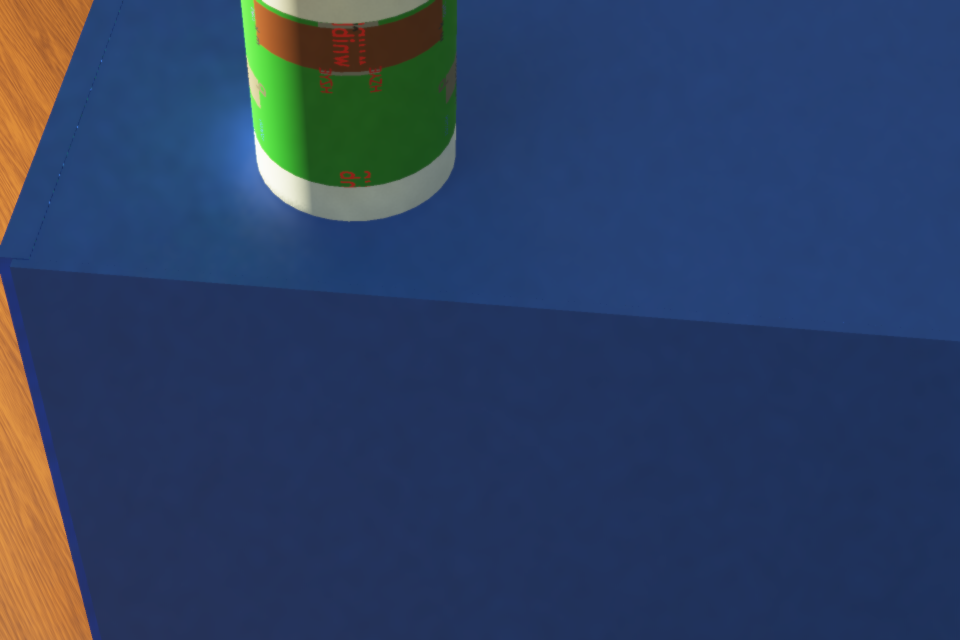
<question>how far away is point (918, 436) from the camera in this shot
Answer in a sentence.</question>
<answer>It's about 23.6 inches away.</answer>
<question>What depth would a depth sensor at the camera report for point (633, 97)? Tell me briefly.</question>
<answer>Roughly 25.2 inches from the viewpoint.</answer>
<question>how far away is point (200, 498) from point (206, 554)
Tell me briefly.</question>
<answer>Just about 1.4 inches.</answer>
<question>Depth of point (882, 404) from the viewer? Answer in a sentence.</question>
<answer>It's roughly 23.2 inches from the lens.</answer>
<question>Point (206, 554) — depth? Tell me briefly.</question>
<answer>Close to 27.0 inches.</answer>
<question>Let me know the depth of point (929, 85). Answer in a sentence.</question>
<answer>Point (929, 85) sits about 25.5 inches away.</answer>
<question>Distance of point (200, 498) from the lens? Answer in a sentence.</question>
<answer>The camera is 26.0 inches from point (200, 498).</answer>
